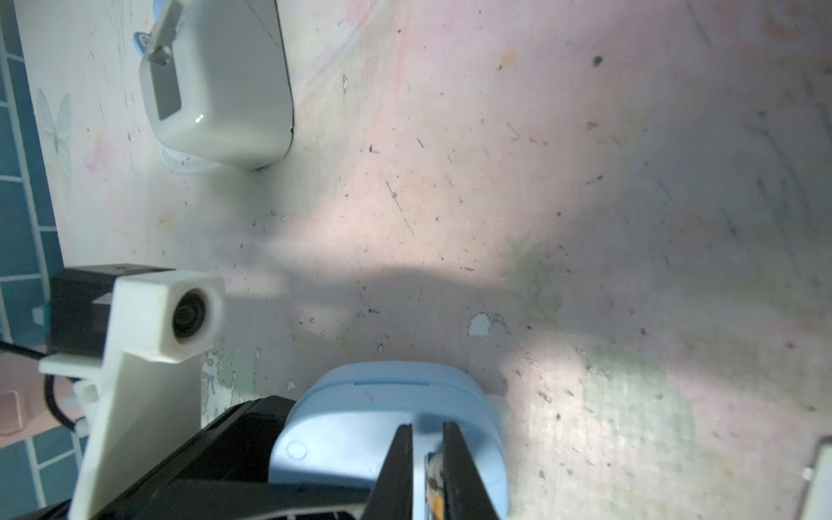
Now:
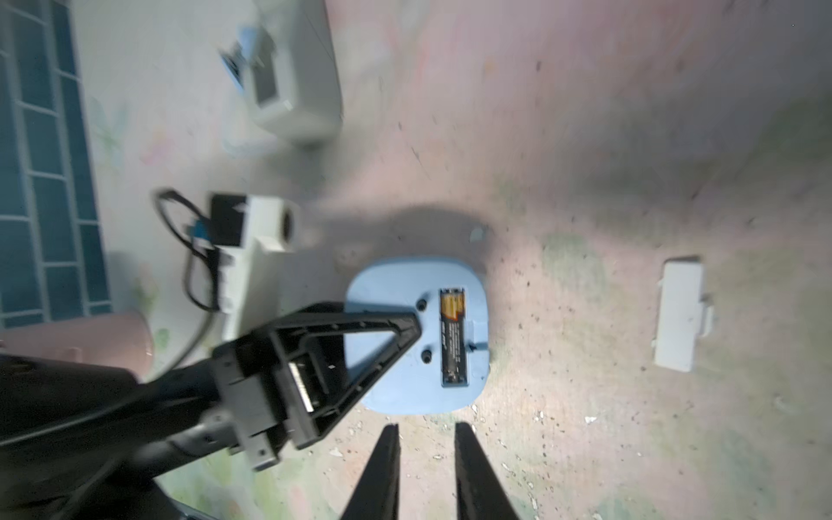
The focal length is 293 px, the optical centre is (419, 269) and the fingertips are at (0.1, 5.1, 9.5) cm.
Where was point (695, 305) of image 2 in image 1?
out of view
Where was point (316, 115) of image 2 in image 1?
[249, 130]
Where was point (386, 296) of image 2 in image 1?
[335, 459]
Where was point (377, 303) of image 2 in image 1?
[319, 471]
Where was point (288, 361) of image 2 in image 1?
out of view
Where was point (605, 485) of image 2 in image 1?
out of view
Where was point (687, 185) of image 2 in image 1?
out of view
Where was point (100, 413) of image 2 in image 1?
out of view
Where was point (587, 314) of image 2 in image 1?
[656, 486]
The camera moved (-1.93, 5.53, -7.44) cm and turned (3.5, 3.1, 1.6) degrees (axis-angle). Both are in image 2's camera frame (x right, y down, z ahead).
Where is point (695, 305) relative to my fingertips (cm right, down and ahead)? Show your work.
Match in image 1: out of view, so can't triangulate
Estimated depth ≈ 16.4 cm
Right of the camera ≈ 15.4 cm
Down from the camera ≈ 1.8 cm
From the fingertips = (right, down, depth) − fingertips = (15.4, 1.8, 16.4) − (0.1, 5.1, 9.5) = (15.3, -3.3, 6.9) cm
Between the fingers? no
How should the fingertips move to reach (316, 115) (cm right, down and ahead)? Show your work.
Match in image 1: (249, 130)
Lens distortion: small
With the camera's turn undone = (249, 130) rotated by (-3.5, -3.1, -1.6) degrees = (228, 152)
Shift in x = 228 − 316 = -88 px
Pixels from centre = 228 − 419 = -191 px
Depth = (focal length × move right − pixels from centre × move ahead) / shift = (293 × (-1.93) − (-191) × (-7.44)) / (-88) = (-565.49 − 1421.04) / (-88) = -1986.53 / (-88) = 22.6 cm
Right of the camera ≈ -7.9 cm
Down from the camera ≈ -11.0 cm
From the fingertips = (right, down, depth) − fingertips = (-7.9, -11.0, 22.6) − (0.1, 5.1, 9.5) = (-8.0, -16.1, 13.1) cm
Between the fingers? no
